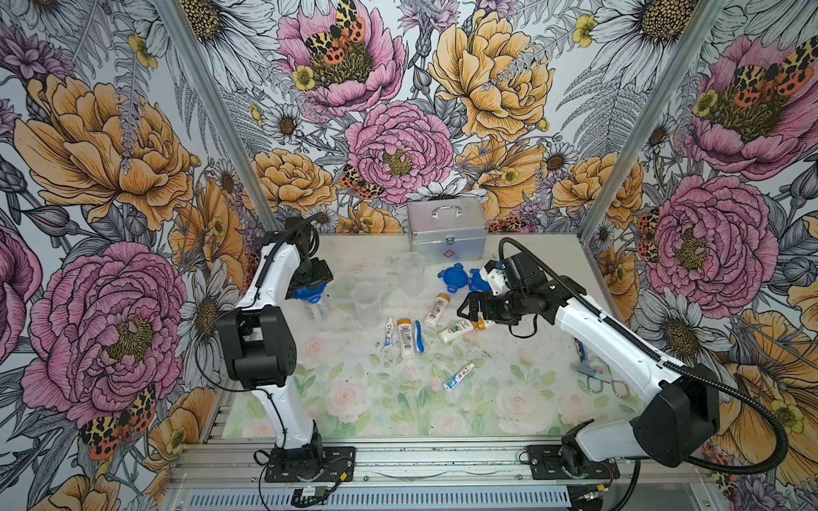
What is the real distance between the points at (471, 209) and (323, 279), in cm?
56.4
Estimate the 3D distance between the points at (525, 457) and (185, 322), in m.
0.87
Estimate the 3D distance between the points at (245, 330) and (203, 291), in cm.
42.0
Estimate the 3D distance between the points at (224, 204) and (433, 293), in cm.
68.5
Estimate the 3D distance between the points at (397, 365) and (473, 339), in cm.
23.6
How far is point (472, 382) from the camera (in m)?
0.88
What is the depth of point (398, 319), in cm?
100.2
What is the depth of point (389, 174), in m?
1.07
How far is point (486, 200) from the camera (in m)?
1.16
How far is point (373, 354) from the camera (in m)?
0.93
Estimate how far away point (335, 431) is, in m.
0.80
